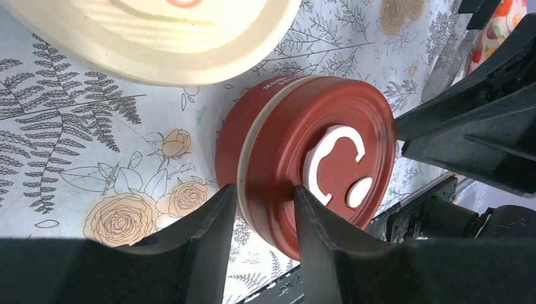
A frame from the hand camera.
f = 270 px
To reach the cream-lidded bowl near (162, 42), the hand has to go left.
